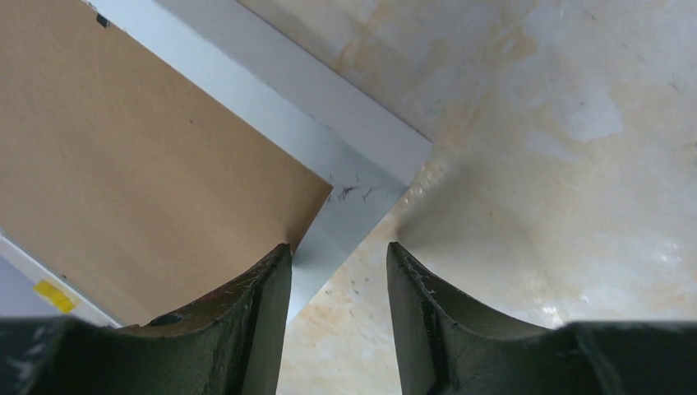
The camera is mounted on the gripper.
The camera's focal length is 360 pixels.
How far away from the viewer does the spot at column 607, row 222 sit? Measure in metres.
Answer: roughly 0.105 metres
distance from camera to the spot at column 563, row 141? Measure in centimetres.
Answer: roughly 9.7 centimetres
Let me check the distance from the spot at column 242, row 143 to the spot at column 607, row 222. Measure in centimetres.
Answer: roughly 13.5 centimetres
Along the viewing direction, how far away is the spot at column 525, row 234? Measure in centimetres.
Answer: roughly 12.0 centimetres
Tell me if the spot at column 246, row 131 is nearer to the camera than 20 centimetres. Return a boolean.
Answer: true
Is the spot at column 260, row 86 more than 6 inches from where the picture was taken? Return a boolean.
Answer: false
